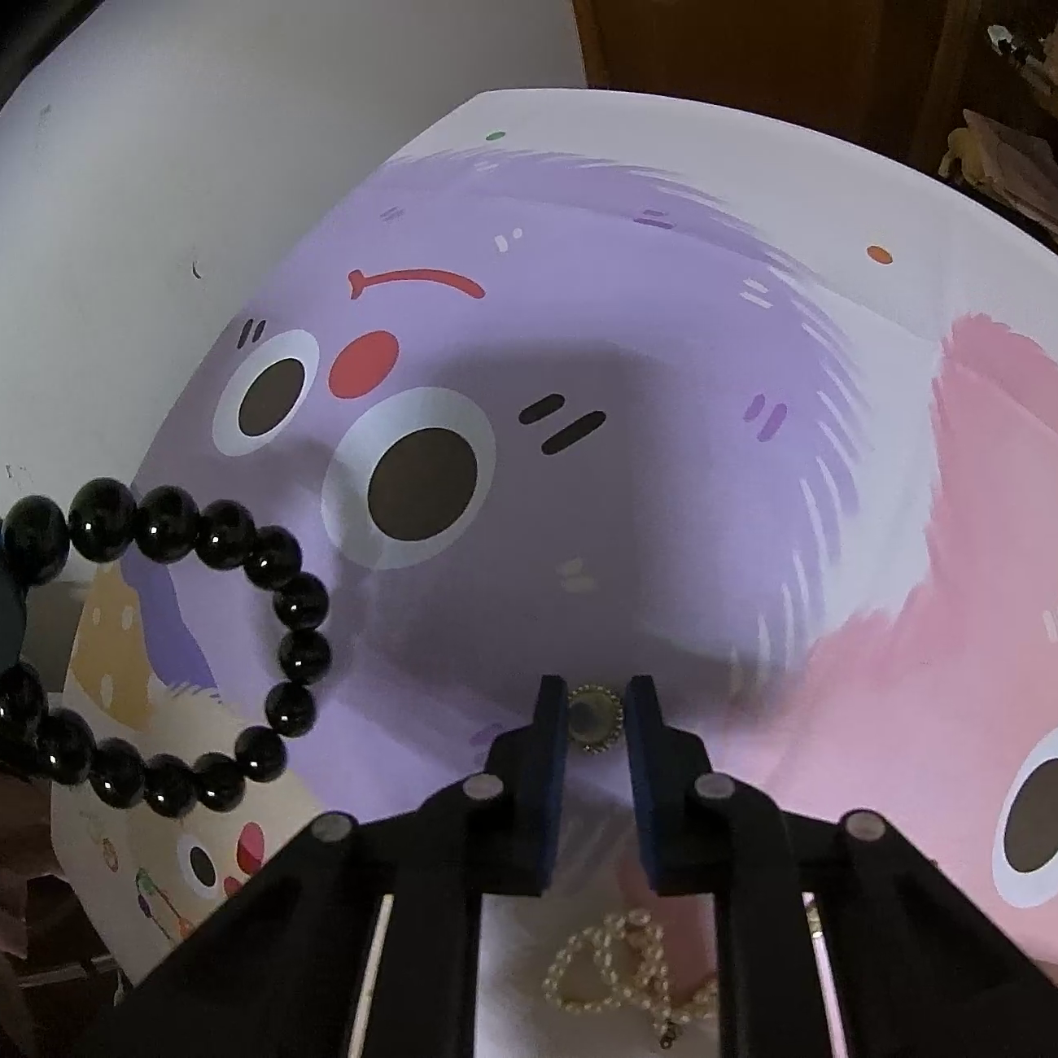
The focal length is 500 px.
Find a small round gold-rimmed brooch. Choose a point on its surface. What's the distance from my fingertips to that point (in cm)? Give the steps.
Where the fingertips would meet: pixel (598, 698), depth ≈ 12.9 cm
Small round gold-rimmed brooch: pixel (593, 716), depth ≈ 13.0 cm
Forward = object depth − fingertip depth = 13.0 − 12.9 = 0.1 cm
Right of the fingertips ≈ -0.1 cm
Down from the fingertips ≈ 0.5 cm
Straight-line distance = √(forward² + right² + down²) = √(0.1² + (-0.1)² + 0.5²) = 0.5 cm
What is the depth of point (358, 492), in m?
0.159
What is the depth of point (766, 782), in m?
0.121
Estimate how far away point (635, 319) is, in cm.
16.4
